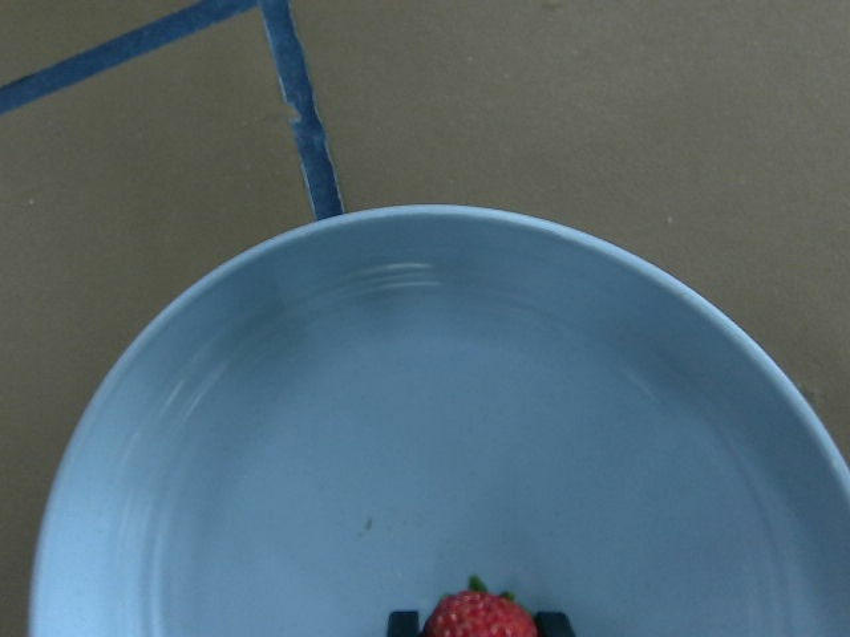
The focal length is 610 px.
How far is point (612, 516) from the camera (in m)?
0.15
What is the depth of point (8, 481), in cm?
19.4
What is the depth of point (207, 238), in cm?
19.0
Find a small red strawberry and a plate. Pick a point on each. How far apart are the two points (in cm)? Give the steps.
Small red strawberry: at (468, 613), depth ~ 14.2 cm
Plate: at (403, 401), depth ~ 16.7 cm
Difference in the image plane ~ 4.8 cm
Depth difference = 16.7 - 14.2 = 2.5 cm
Straight-line distance = sqrt(difference in the image plane**2 + depth difference**2) = sqrt(4.8**2 + 2.5**2) = 5.4 cm
